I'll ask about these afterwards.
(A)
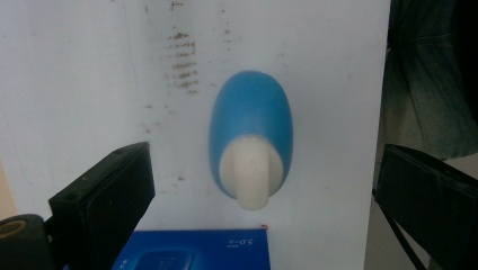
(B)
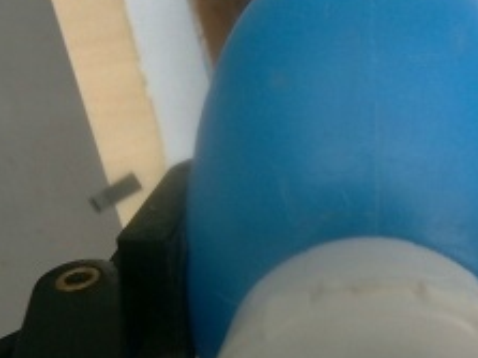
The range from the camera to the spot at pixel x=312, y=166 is 0.068 m.
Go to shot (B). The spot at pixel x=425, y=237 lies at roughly 0.065 m from the camera.
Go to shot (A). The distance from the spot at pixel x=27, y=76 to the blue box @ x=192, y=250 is 0.300 m.
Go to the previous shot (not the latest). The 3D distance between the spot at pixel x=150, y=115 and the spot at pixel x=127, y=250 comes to 0.177 m.
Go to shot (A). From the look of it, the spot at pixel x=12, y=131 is 0.321 m from the camera.
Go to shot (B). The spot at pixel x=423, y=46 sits 0.069 m from the camera.
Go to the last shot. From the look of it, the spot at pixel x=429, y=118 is 0.066 m from the camera.
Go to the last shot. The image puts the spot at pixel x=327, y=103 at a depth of 0.069 m.
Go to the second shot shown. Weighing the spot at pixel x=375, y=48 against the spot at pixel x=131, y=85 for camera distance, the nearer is the spot at pixel x=375, y=48.
